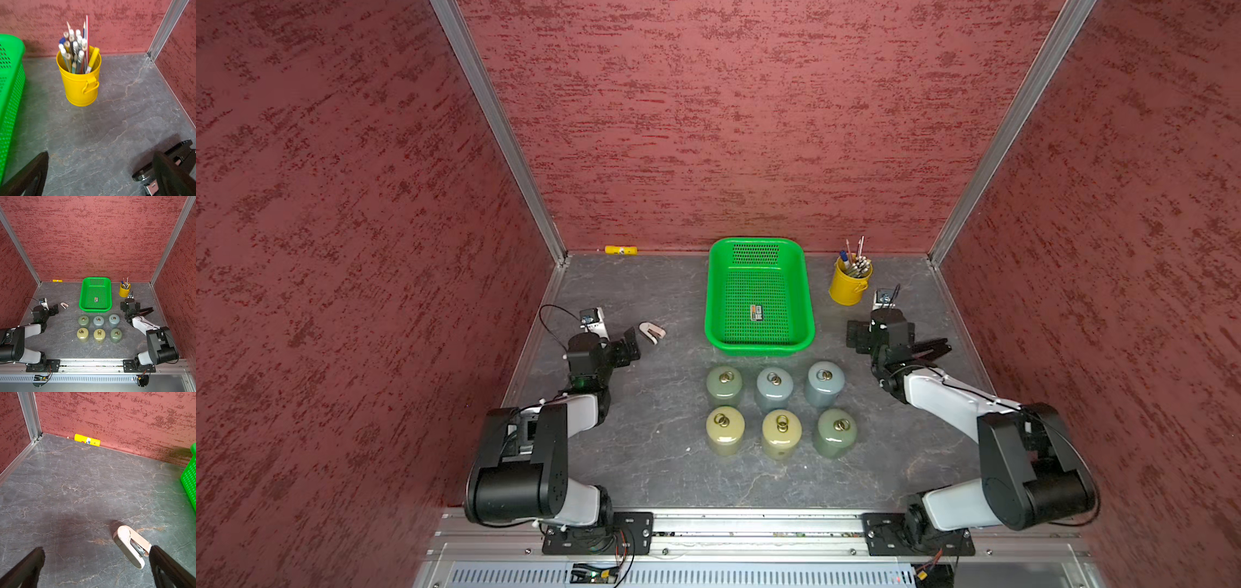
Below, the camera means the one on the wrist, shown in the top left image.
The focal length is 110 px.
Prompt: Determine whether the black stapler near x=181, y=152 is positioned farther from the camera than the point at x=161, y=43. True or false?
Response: False

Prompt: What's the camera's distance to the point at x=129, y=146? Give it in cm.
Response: 25.9 centimeters

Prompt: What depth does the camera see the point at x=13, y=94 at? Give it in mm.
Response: 238 millimeters

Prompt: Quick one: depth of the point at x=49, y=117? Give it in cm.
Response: 27.7 centimeters

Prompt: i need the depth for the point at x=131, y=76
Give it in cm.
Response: 37.6 centimeters

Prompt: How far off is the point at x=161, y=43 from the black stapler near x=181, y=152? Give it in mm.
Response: 380 millimeters

